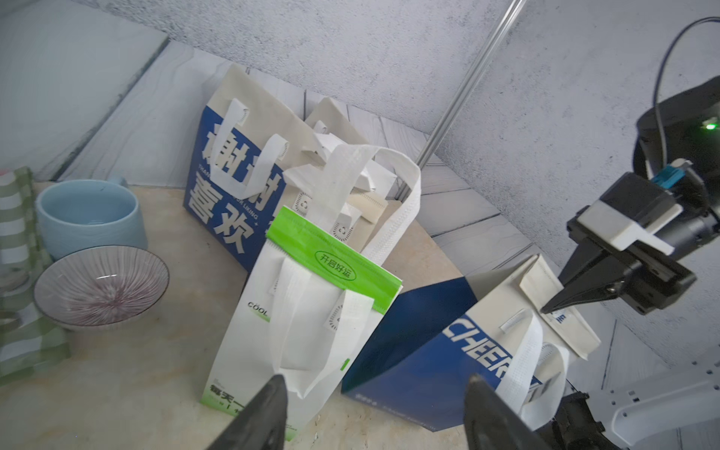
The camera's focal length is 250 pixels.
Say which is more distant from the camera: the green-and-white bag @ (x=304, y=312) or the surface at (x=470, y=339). the surface at (x=470, y=339)
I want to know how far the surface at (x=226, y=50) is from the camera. approx. 17.2 inches
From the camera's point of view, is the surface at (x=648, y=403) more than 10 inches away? yes
